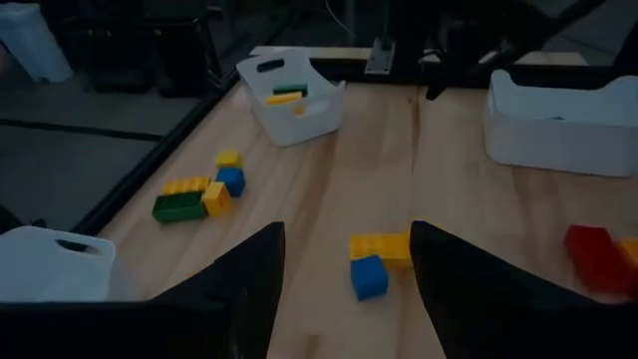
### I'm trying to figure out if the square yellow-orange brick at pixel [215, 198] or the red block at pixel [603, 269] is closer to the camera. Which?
The red block.

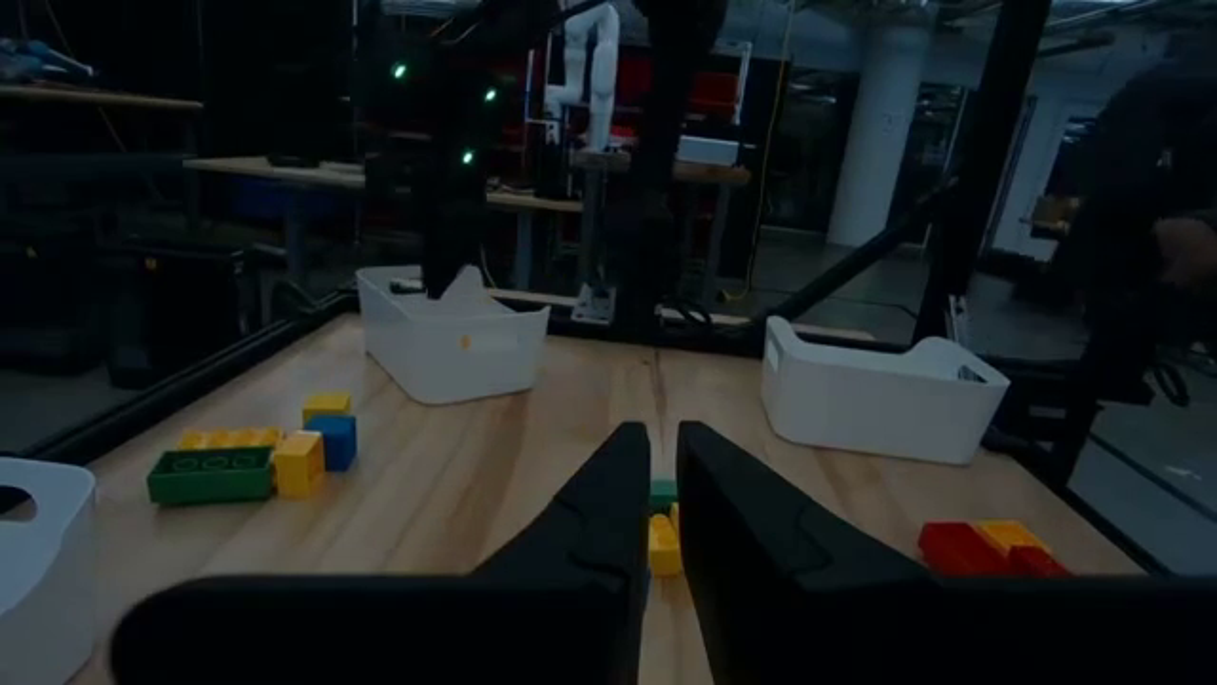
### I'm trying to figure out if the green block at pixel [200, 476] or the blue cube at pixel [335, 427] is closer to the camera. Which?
The green block.

